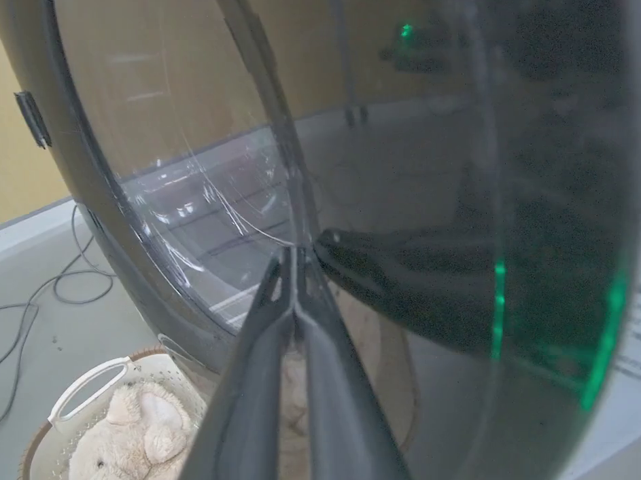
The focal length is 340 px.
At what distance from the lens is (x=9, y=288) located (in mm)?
721

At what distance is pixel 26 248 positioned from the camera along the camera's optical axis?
83.2 cm

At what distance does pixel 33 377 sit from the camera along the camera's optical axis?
0.558m

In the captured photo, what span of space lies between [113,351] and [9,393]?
0.185 meters

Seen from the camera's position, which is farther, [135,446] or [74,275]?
[74,275]

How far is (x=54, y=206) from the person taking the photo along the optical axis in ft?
2.983

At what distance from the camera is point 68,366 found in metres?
0.583

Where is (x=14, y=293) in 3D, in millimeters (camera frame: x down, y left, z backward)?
(129, 731, -710)

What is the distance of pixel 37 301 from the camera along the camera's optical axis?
69.8 cm

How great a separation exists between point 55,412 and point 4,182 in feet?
2.458

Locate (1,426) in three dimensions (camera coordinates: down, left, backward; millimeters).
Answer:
(317, 539, -488)

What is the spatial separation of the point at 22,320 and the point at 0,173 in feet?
1.355

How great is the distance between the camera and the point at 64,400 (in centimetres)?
38.9

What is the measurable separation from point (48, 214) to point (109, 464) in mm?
853

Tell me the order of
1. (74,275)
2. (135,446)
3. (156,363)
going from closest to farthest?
(135,446), (156,363), (74,275)

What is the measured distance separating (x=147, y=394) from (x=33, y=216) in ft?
2.533

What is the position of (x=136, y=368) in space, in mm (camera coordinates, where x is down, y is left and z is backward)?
(186, 265, -451)

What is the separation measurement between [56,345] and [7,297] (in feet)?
0.760

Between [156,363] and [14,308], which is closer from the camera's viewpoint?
[156,363]

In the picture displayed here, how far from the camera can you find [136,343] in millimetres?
629

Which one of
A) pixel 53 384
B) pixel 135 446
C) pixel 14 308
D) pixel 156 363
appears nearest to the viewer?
pixel 135 446

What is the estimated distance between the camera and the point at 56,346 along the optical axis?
0.613 m

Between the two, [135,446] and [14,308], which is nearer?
[135,446]
